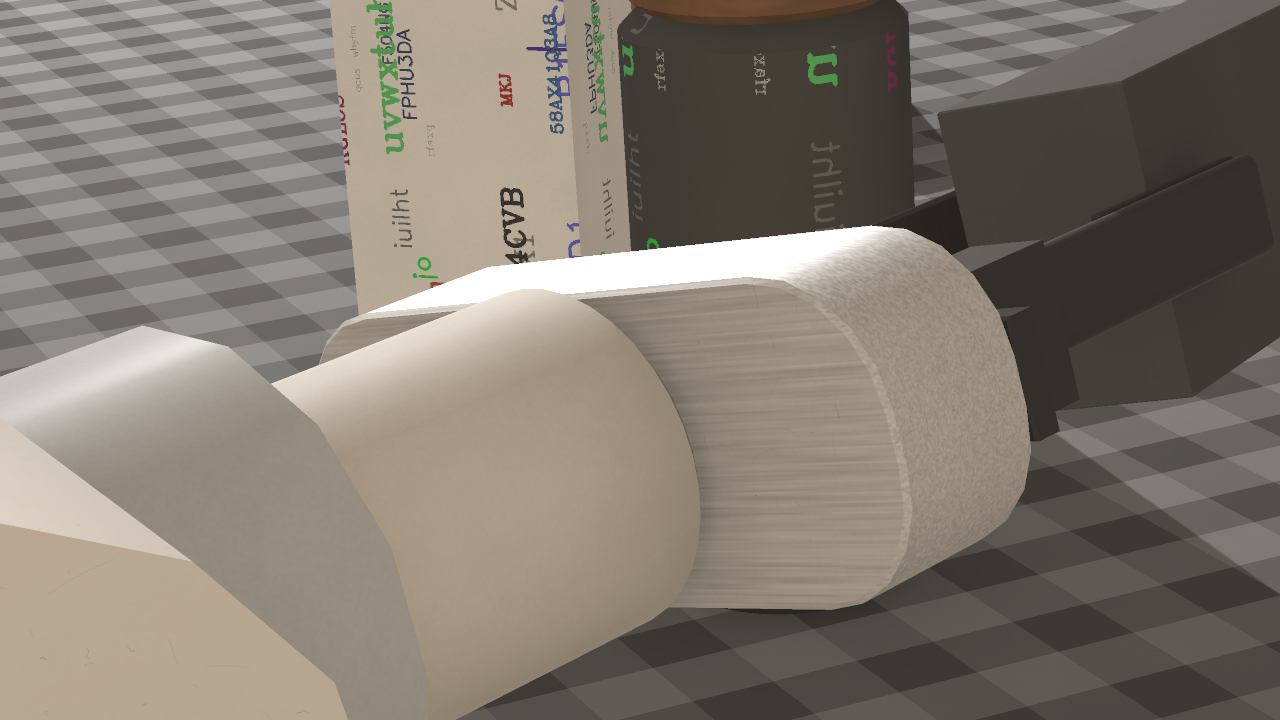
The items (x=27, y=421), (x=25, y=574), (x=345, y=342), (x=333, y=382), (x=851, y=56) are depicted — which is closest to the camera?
(x=25, y=574)

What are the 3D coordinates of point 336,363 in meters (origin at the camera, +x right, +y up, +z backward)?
(-0.044, -0.001, -0.447)

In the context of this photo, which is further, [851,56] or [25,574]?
[851,56]

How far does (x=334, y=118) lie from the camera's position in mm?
1100

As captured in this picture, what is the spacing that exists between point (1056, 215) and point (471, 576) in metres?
0.164

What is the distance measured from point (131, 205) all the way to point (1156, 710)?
499mm

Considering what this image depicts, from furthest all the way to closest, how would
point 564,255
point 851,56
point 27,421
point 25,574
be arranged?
point 564,255, point 851,56, point 27,421, point 25,574

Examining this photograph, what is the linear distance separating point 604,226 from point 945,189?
267mm

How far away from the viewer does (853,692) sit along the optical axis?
0.613 meters

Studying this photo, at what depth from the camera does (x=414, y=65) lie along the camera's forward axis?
706 millimetres

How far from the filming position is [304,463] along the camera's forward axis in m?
0.400

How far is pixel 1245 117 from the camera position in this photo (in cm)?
56.9

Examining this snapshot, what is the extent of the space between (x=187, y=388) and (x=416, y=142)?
31.3 cm

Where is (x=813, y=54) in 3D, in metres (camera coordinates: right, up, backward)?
(0.034, 0.060, -0.609)

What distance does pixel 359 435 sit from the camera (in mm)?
427

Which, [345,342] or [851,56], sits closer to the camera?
[345,342]

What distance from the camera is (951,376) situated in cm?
44.1

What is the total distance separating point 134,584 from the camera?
0.337 m

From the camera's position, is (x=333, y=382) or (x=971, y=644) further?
(x=971, y=644)

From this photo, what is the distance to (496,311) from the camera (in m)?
0.462

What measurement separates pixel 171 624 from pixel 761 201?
29.3 centimetres

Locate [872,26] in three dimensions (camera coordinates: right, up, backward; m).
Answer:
(0.047, 0.067, -0.617)

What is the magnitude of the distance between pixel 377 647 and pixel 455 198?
1.061 feet
